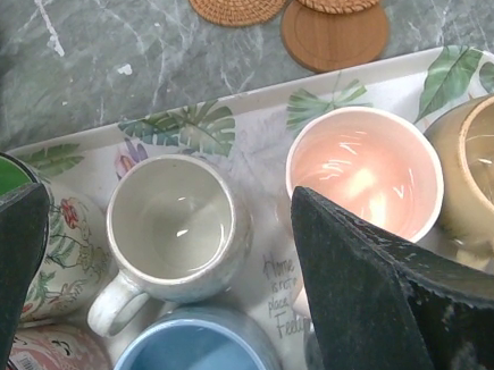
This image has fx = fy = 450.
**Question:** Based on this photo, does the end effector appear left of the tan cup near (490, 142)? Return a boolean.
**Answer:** true

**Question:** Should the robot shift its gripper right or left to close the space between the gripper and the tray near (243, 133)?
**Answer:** right

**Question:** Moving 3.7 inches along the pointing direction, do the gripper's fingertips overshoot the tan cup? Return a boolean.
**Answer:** false

